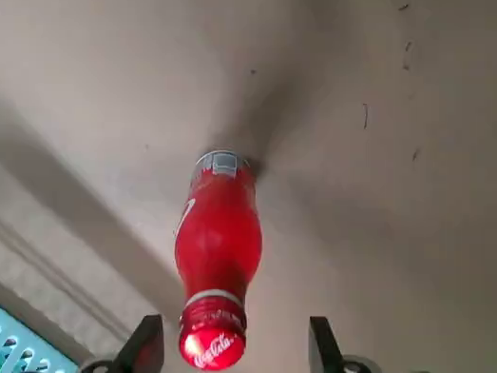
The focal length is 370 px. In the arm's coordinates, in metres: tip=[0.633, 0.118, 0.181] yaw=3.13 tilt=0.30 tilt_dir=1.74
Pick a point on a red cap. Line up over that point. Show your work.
Red cap: at (212, 346)
Going straight down, the gripper lands at: (237, 328)
Offset right in the image ≈ -0.011 m
Offset up in the image ≈ -0.001 m
Image right, in the arm's axes = (cos(yaw), sin(yaw)) = (cos(3.13), sin(3.13)) = (-1.000, 0.012)
Image up, in the arm's axes = (-sin(yaw), cos(yaw)) = (-0.012, -1.000)
Move = offset right · image right + offset up · image up = -0.011 · (-1.000, 0.012) + (-0.001) · (-0.012, -1.000) = (0.011, 0.001) m
Target = tip + move = (0.633, 0.118) + (0.011, 0.001) = (0.644, 0.119) m
Length of the move = √(0.011² + 0.001²) = 0.011 m
Already lined up (within 0.02 m)? 0.011 < 0.02, so yes
